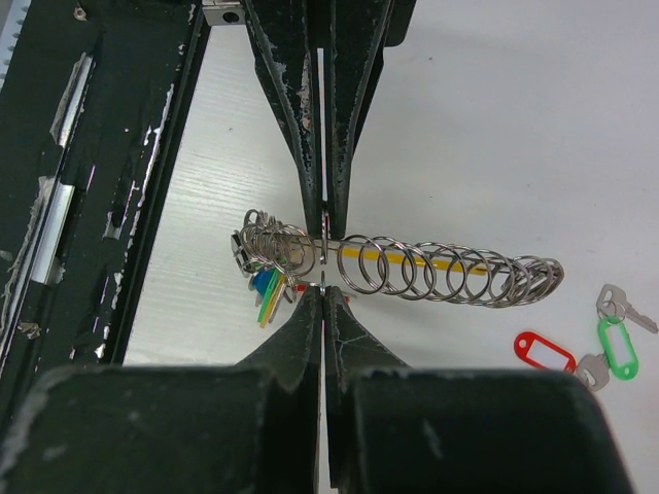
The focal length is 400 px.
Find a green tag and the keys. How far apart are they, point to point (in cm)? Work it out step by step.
Green tag: pixel (618, 344), depth ~ 29.8 cm
Keys: pixel (590, 365), depth ~ 29.5 cm
Gap in the image plane ~ 2.8 cm
Depth gap = 29.8 - 29.5 = 0.3 cm
Distance = sqrt(gap in the image plane**2 + depth gap**2) = sqrt(2.8**2 + 0.3**2) = 2.8 cm
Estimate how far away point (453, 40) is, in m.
0.33
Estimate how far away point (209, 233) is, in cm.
28.4
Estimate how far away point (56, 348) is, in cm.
26.1
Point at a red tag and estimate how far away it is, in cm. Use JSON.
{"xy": [544, 350], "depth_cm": 29.2}
